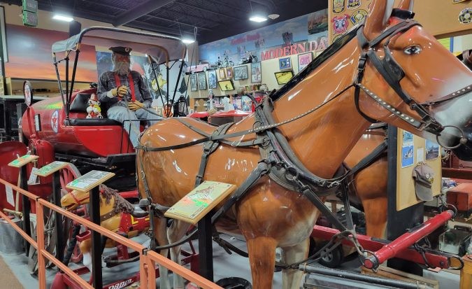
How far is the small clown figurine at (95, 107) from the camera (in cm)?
414.5
